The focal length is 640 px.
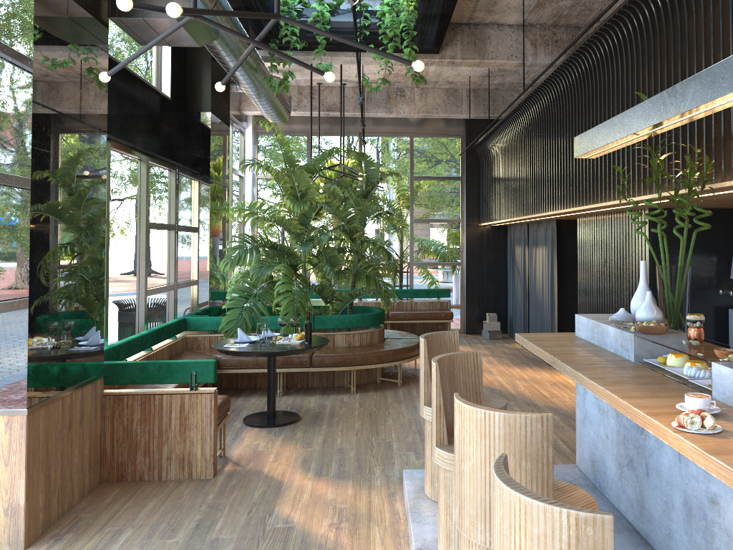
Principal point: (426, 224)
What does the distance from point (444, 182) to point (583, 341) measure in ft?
26.6

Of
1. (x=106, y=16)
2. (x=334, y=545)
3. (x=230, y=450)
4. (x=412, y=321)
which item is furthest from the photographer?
(x=412, y=321)

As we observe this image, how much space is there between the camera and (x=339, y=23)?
7436 mm

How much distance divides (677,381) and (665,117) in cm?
127

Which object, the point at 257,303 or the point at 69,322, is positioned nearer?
the point at 69,322

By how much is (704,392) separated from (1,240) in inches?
148

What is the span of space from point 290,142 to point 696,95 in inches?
388

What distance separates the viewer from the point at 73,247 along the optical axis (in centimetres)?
411

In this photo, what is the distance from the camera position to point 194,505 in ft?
13.6

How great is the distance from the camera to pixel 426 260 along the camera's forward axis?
12.1m

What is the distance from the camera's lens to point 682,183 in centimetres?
377

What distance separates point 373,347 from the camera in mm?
7502

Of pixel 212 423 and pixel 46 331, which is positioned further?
pixel 212 423

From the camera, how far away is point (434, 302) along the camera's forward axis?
467 inches

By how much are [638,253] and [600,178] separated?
0.93 meters

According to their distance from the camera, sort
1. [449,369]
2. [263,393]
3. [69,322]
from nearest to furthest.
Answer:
[449,369] → [69,322] → [263,393]

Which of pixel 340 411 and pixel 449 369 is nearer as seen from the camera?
pixel 449 369

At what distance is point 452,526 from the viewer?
303 cm

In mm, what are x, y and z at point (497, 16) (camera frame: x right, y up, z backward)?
(851, 2513, -7680)

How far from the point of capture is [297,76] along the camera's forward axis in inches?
413

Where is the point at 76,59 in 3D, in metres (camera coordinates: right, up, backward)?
(-2.29, 1.08, -4.16)

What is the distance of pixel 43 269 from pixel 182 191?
3930mm

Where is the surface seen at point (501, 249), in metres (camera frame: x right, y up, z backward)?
(1.40, -0.48, -11.95)
